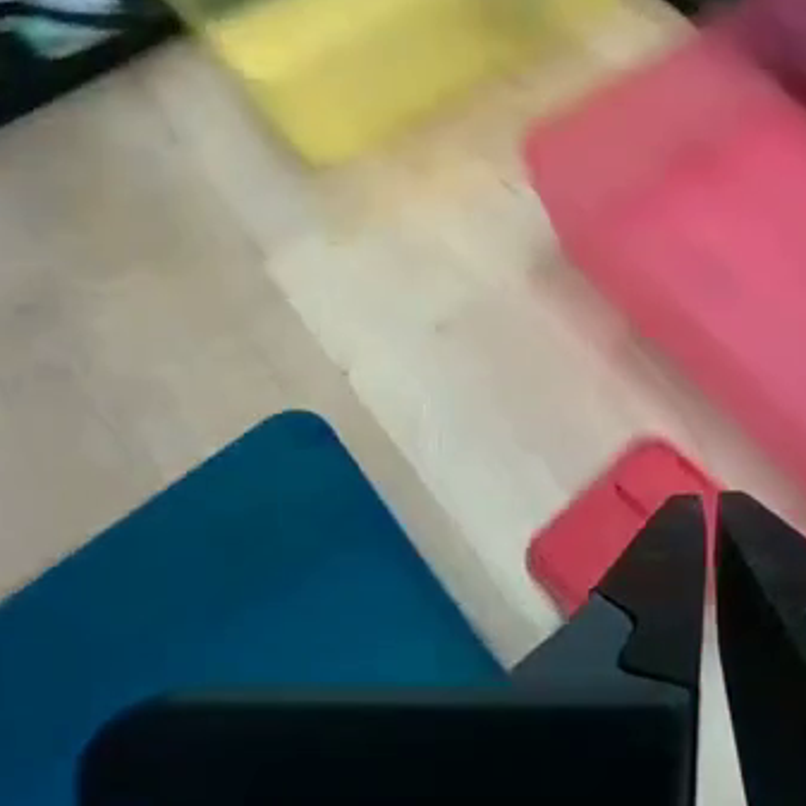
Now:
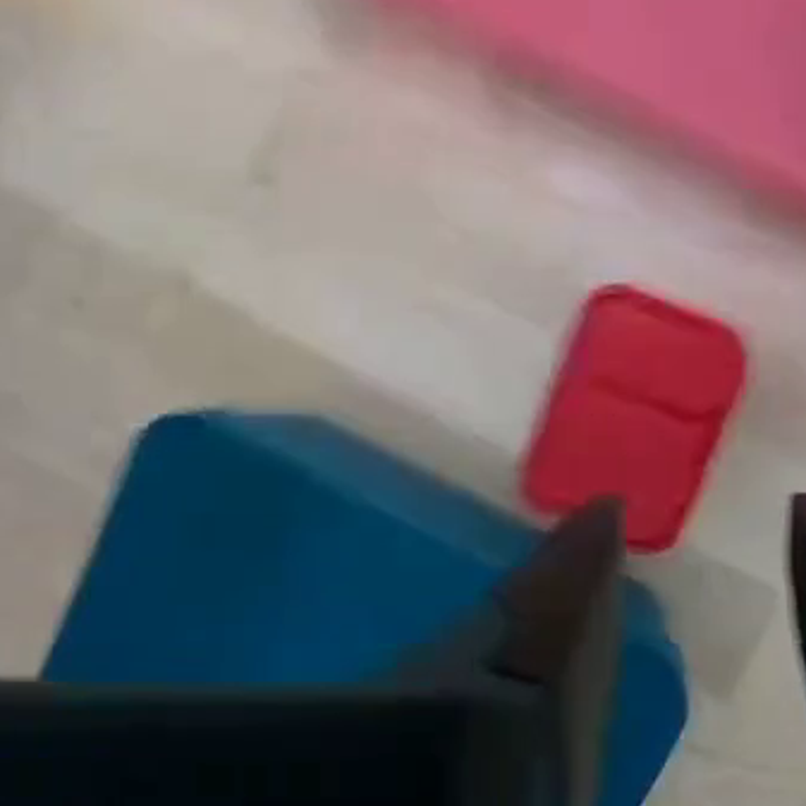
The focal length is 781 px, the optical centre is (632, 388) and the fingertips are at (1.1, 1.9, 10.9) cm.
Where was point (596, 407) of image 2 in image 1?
[607, 505]
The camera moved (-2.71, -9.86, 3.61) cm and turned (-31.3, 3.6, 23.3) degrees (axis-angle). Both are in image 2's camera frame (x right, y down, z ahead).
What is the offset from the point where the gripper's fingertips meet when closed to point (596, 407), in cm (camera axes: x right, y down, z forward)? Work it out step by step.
Match in image 1: (607, 505)
Lens distortion: small
Without the rotation = (607, 505) rotated by (31.3, -3.6, -23.3) degrees = (515, 84)
Disparity in y = 84 - 407 = -323 px
Pixels from centre = 84 - 388 = -304 px
Depth = (focal length · move down - pixels from centre · move ahead) / disparity = (781 · (-9.86) - (-304) · 3.61) / (-323) = (-7700.66 - (-1097.44)) / (-323) = -6603.22 / (-323) = 20.4 cm
Right of the camera = (x - centre x) · depth / focal length = (596 - 632) · 20.4 / 781 = -0.9 cm
Down from the camera = (y - centre y) · depth / focal length = (407 - 388) · 20.4 / 781 = 0.5 cm
From the fingertips = (right, down, depth) - fingertips = (-0.9, 0.5, 20.4) - (1.1, 1.9, 10.9) = (-2.0, -1.4, 9.5) cm
Between the fingers? no
